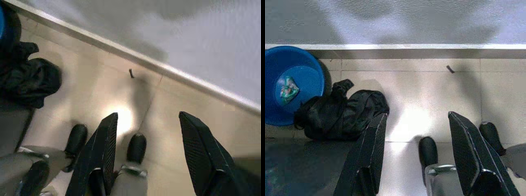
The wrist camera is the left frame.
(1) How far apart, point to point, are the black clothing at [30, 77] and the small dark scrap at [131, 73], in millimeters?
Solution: 392 mm or so.
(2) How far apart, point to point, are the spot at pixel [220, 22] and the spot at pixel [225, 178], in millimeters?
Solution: 273 mm or so.
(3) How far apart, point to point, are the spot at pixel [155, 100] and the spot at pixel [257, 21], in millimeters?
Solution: 477 mm or so.
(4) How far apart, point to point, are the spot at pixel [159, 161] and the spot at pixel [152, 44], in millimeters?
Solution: 471 mm or so.
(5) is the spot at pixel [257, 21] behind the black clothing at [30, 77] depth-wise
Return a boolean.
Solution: False
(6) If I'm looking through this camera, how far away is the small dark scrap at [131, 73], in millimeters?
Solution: I'd estimate 691 mm.
